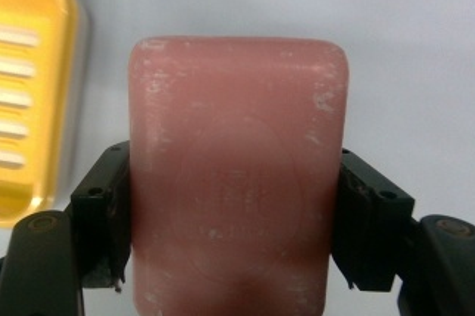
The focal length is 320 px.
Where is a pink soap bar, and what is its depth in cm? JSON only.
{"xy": [238, 98], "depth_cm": 6.4}
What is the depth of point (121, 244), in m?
0.072
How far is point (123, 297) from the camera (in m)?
0.206
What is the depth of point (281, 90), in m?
0.064
